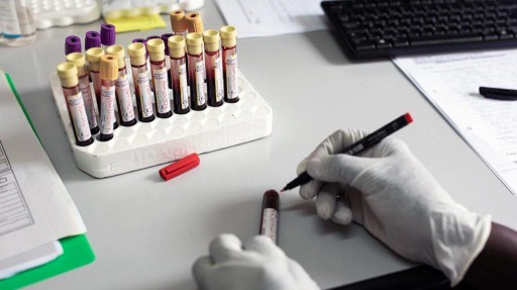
Input: What would a ruler say the test tube rack near 170,132 is, lengthwise, in centimeters? Use a full sentence.
Output: Based on the photo, the length of the test tube rack near 170,132 is estimated at 21.5 centimetres.
Input: How broad is the white latex glove near 395,203, in centimeters? Use a full sentence.
Output: To fit around the white latex glove near 395,203, the fingers should spread 8.2 centimetres.
Input: Judging by the image, how wide do you think the blood sample tube near 108,95 is, in centimeters? Use a full sentence.
Output: The width of the blood sample tube near 108,95 is 1.3 centimetres.
Input: What length does the blood sample tube near 108,95 have, in centimeters? Use a full sentence.
Output: The maximum extent of the blood sample tube near 108,95 is roughly 8.6 centimetres.
Input: Measure longest side of the keyboard key near 445,39. Measure in centimeters. Use a full sentence.
Output: Tip to tip, the keyboard key near 445,39 measures about 9.4 centimetres.
Input: Compare the depth of the keyboard key near 445,39 and the white latex glove near 395,203; which is closer to the camera? Use a full sentence.
Output: Looking at the keyboard key near 445,39 and the white latex glove near 395,203, what sits nearer the lens is the white latex glove.
